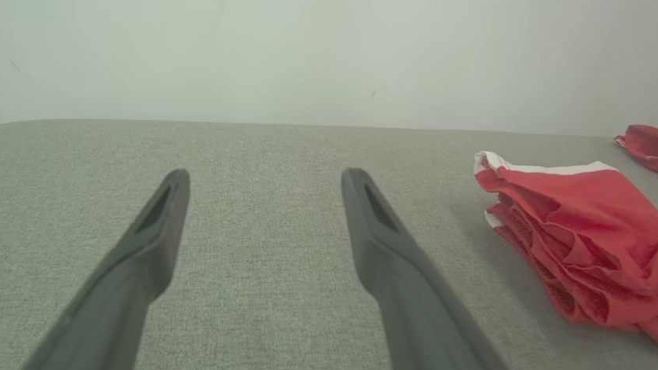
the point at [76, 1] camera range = 50 centimeters
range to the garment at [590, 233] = 27 centimeters
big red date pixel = Not in frame
